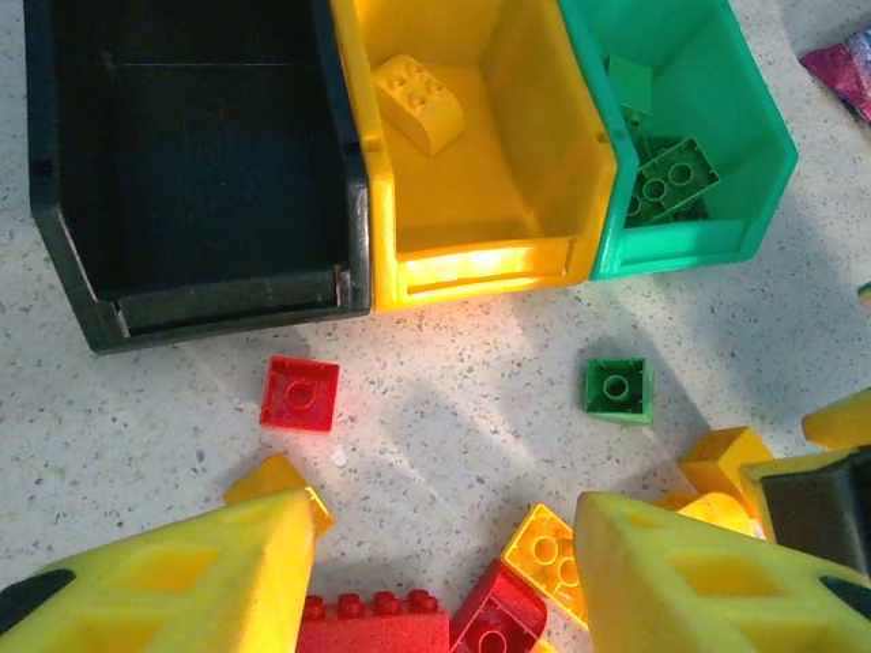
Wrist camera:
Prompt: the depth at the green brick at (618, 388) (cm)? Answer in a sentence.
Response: The depth of the green brick at (618, 388) is 29.0 cm.

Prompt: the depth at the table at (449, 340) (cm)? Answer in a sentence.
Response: The depth of the table at (449, 340) is 29.2 cm.

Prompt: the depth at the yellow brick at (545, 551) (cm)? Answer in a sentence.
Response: The depth of the yellow brick at (545, 551) is 25.1 cm.

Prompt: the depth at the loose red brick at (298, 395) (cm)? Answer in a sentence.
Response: The depth of the loose red brick at (298, 395) is 24.2 cm.

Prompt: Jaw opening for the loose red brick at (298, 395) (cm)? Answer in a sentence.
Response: The physical width of the loose red brick at (298, 395) comes out to 3.2 cm.

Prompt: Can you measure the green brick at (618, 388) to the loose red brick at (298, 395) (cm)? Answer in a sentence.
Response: The Euclidean distance from the green brick at (618, 388) to the loose red brick at (298, 395) measures 17.0 cm.

